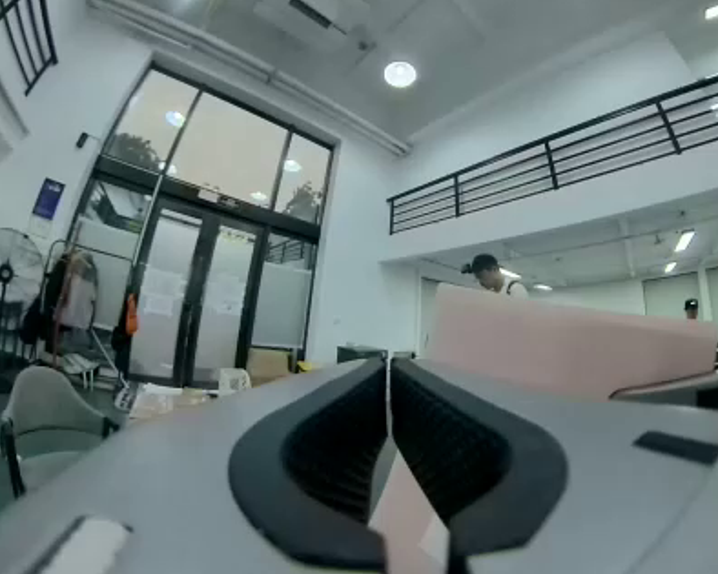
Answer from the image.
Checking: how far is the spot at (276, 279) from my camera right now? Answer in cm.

About 392.2 centimeters from the camera.

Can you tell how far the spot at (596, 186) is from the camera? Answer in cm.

Depth: 213.5 centimeters.

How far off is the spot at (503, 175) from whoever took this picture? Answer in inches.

That's 123.8 inches.

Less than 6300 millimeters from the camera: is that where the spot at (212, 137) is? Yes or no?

yes

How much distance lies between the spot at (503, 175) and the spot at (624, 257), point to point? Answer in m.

About 2.725 meters, straight-line.

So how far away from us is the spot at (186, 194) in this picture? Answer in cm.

About 311.2 centimeters.

